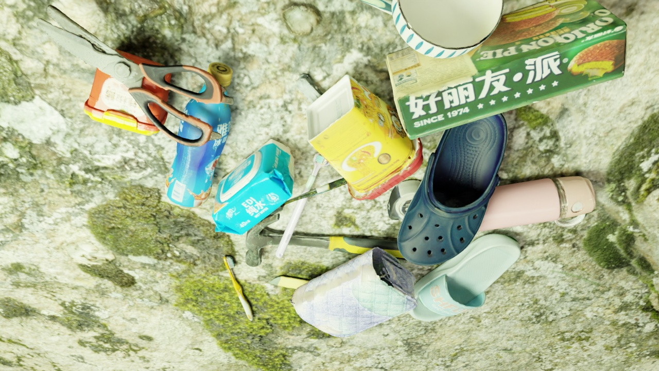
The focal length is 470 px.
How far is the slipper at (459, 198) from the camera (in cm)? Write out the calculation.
Opposite edges: (489, 116), (424, 265)
True size across the line of sight ≈ 22.1 cm
Apparent size = sqrt((489 - 424)^2 + (265 - 116)^2) = 163 px
Depth = focal length * true size / apparent size = 470 * 22.1 / 163 = 63.7 cm
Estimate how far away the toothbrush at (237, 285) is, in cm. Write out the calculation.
Opposite edges: (226, 255), (250, 321)
True size across the line of sight ≈ 13.2 cm
Apparent size = sqrt((250 - 226)^2 + (321 - 255)^2) = 70 px
Depth = focal length * true size / apparent size = 470 * 13.2 / 70 = 88.6 cm
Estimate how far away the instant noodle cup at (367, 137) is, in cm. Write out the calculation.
Opposite edges: (302, 74), (392, 187)
True size across the line of sight ≈ 18.4 cm
Apparent size = sqrt((392 - 302)^2 + (187 - 74)^2) = 144 px
Depth = focal length * true size / apparent size = 470 * 18.4 / 144 = 60.1 cm
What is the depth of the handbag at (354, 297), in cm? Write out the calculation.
Opposite edges: (305, 321), (408, 270)
True size across the line of sight ≈ 19.9 cm
Apparent size = sqrt((408 - 305)^2 + (321 - 270)^2) = 115 px
Depth = focal length * true size / apparent size = 470 * 19.9 / 115 = 81.3 cm
